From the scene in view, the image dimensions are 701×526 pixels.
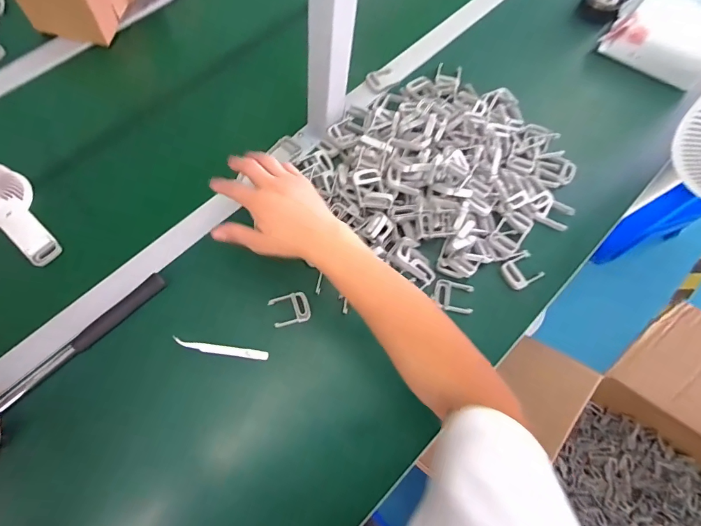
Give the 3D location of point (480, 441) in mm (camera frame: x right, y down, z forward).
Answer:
(94, 132, 306)

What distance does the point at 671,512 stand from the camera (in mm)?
1112

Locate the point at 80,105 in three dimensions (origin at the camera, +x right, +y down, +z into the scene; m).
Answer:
(-0.499, -0.292, 0.677)

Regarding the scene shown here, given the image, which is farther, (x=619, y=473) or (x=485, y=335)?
(x=619, y=473)

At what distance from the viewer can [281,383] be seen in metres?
0.609

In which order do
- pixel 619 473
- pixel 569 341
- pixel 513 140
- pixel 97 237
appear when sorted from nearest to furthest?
pixel 97 237
pixel 513 140
pixel 619 473
pixel 569 341

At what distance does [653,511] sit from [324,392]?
1.059 m

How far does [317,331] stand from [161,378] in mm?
267

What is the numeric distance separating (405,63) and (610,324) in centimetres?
145.5

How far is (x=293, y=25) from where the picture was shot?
0.638m

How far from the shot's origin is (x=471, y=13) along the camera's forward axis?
0.759 metres

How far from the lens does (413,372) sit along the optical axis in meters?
0.414

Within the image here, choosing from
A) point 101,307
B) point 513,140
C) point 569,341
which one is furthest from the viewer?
point 569,341

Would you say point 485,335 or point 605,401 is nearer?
point 485,335

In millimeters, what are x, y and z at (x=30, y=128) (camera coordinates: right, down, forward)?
(-572, -241, 645)

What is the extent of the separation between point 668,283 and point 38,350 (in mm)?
1903

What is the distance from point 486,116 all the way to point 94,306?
0.641 metres

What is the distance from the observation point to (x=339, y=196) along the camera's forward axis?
21.85 inches

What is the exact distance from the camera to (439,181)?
0.581m

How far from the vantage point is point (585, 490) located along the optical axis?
109.1 centimetres

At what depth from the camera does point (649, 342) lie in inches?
37.81

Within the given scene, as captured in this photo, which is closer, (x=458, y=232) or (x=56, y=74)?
(x=458, y=232)

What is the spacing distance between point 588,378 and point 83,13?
121.2 cm
